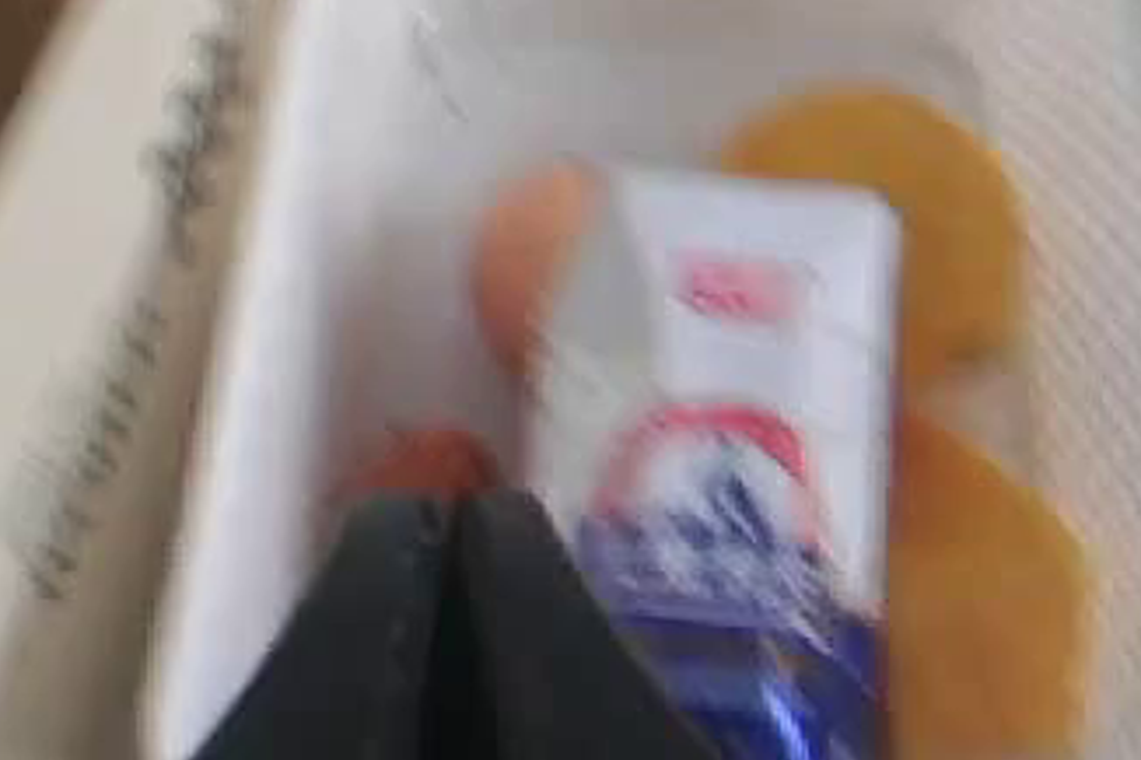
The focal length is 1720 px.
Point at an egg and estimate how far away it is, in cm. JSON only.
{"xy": [537, 222], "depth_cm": 32.4}
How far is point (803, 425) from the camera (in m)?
0.246
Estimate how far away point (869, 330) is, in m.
0.257
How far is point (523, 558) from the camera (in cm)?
10.4
